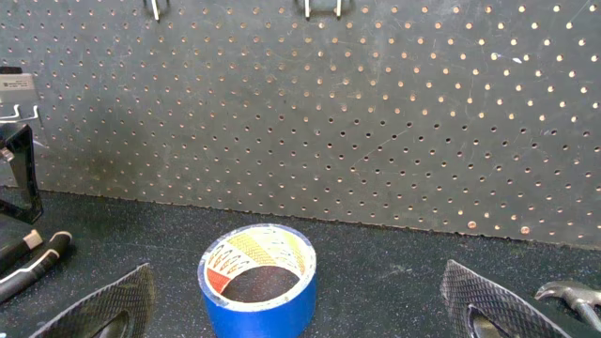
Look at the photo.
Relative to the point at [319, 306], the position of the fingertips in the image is higher.
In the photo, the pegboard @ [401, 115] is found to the right of the gripper.
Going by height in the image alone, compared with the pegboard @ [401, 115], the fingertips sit lower.
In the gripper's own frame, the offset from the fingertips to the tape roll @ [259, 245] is 0.04 meters to the left, 0.12 meters down and 0.14 meters forward.
